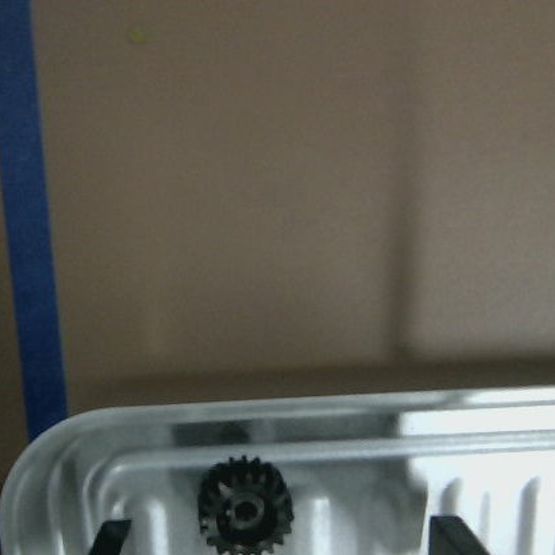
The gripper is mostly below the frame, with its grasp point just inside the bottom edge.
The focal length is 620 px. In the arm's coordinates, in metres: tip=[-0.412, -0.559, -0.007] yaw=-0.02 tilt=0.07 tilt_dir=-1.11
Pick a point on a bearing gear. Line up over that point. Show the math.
Bearing gear: pixel (244, 496)
Going straight down, the gripper lands at: (279, 545)
Offset right in the image ~ -0.009 m
Offset up in the image ~ 0.022 m
Image right, in the arm's axes = (cos(yaw), sin(yaw)) = (cos(-0.02), sin(-0.02)) = (1.000, -0.020)
Image up, in the arm's axes = (-sin(yaw), cos(yaw)) = (0.020, 1.000)
Move = offset right * image right + offset up * image up = -0.009 * (1.000, -0.020) + 0.022 * (0.020, 1.000) = (-0.009, 0.022) m
Target = tip + move = (-0.412, -0.559) + (-0.009, 0.022) = (-0.421, -0.537) m
Distance to move = sqrt((-0.009)**2 + 0.022**2) = 0.024 m
Lined up before moving (within 0.02 m)? 0.024 >= 0.02, so no
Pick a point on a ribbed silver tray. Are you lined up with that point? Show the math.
Ribbed silver tray: pixel (546, 470)
Going straight down, the gripper lands at: (279, 545)
Offset right in the image ~ 0.065 m
Offset up in the image ~ 0.021 m
Image right, in the arm's axes = (cos(yaw), sin(yaw)) = (cos(-0.02), sin(-0.02)) = (1.000, -0.020)
Image up, in the arm's axes = (-sin(yaw), cos(yaw)) = (0.020, 1.000)
Move = offset right * image right + offset up * image up = 0.065 * (1.000, -0.020) + 0.021 * (0.020, 1.000) = (0.065, 0.020) m
Target = tip + move = (-0.412, -0.559) + (0.065, 0.020) = (-0.347, -0.539) m
Distance to move = sqrt(0.065**2 + 0.020**2) = 0.068 m
Lined up (within 0.02 m)? 0.068 >= 0.02, so no
